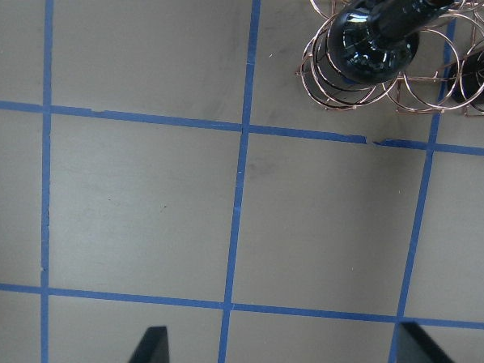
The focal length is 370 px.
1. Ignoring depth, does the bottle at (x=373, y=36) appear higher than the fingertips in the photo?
yes
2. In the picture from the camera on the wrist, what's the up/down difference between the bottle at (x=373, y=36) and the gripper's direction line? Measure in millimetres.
164 mm up
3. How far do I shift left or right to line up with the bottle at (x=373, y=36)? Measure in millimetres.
77 mm right
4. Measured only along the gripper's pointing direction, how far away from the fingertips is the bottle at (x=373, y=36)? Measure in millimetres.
130 mm
